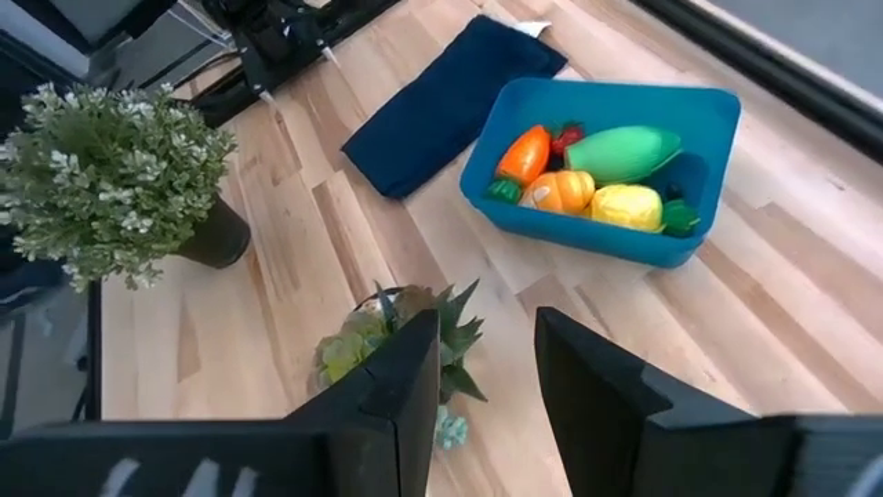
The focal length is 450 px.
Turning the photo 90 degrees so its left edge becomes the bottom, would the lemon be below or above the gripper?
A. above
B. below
A
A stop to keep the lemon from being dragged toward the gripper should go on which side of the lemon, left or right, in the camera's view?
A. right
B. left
B
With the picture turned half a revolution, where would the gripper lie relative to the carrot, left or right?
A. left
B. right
B
